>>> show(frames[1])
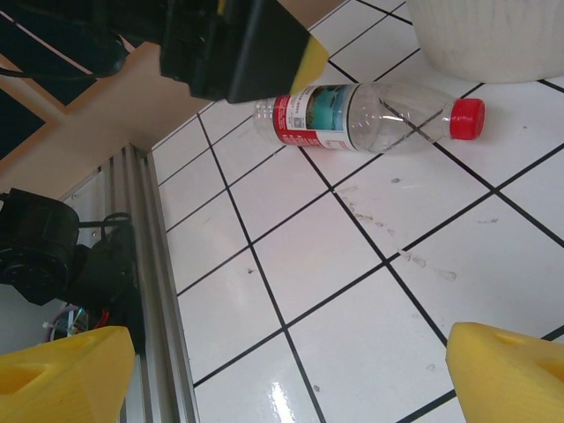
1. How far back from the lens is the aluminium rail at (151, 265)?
0.416 m.
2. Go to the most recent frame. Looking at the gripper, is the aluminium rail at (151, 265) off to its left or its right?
Left, I think.
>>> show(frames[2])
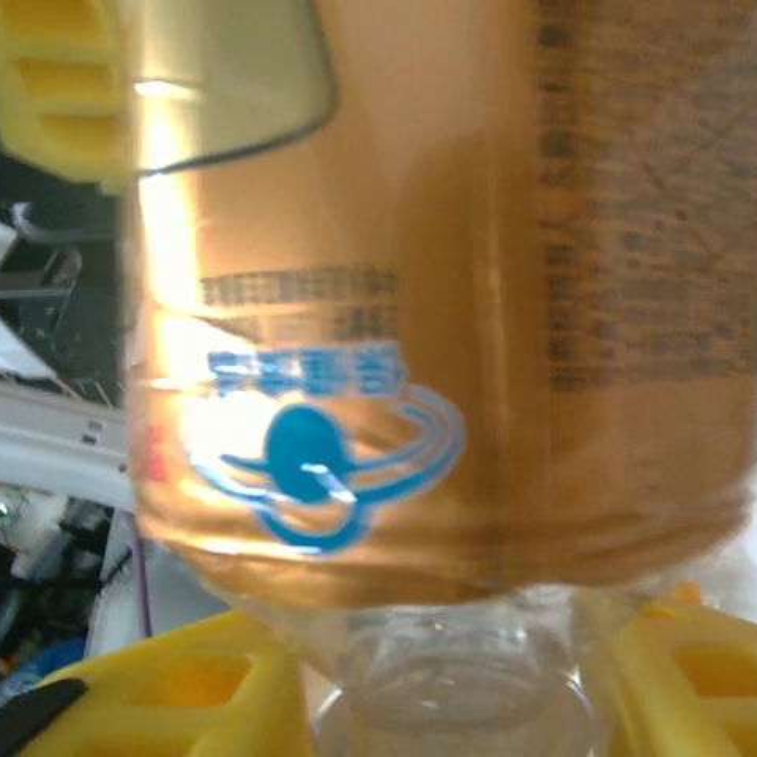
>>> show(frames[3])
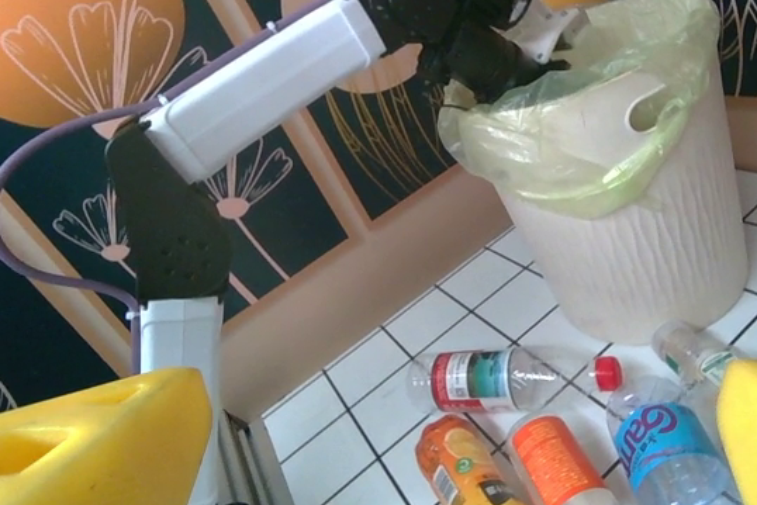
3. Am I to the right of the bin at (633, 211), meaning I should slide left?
No
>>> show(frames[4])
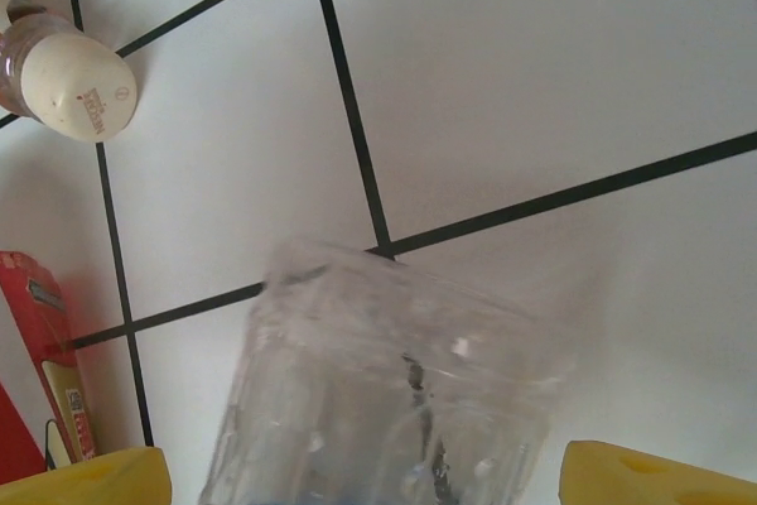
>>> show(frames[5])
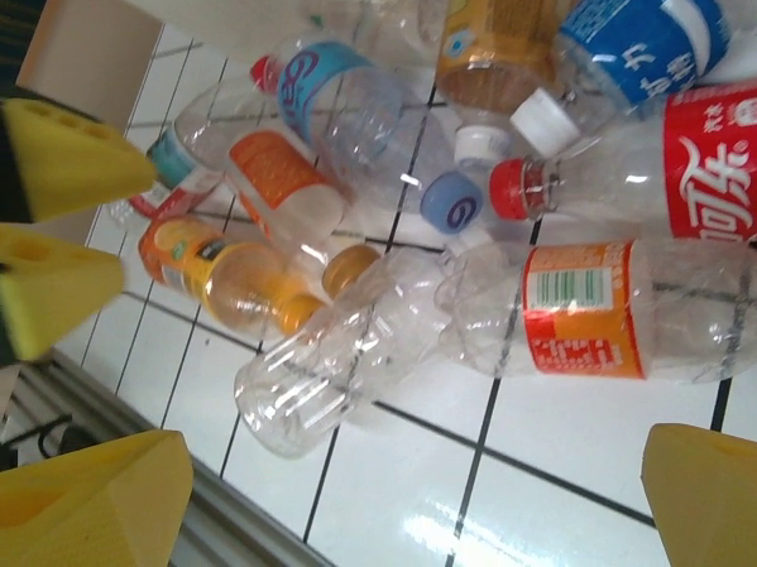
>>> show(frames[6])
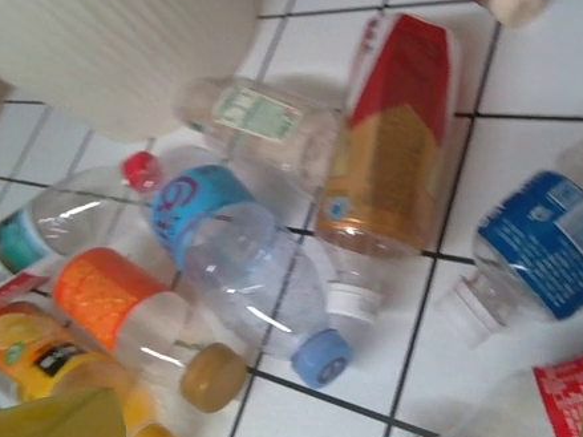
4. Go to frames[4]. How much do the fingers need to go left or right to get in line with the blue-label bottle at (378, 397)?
Just about 0.005 m right.
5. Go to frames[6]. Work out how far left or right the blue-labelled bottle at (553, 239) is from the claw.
That's 0.093 m right.
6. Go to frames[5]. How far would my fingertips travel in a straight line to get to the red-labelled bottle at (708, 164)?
Around 0.151 m, I'd say.
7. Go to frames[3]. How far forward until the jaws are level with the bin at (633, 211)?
0.359 m ahead.
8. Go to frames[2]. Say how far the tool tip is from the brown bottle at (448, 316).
Roughly 0.059 m.
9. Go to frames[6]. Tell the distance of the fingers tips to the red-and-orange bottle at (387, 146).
Around 0.212 m to the red-and-orange bottle at (387, 146).
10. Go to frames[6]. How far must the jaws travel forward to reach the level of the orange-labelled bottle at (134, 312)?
0.205 m ahead.
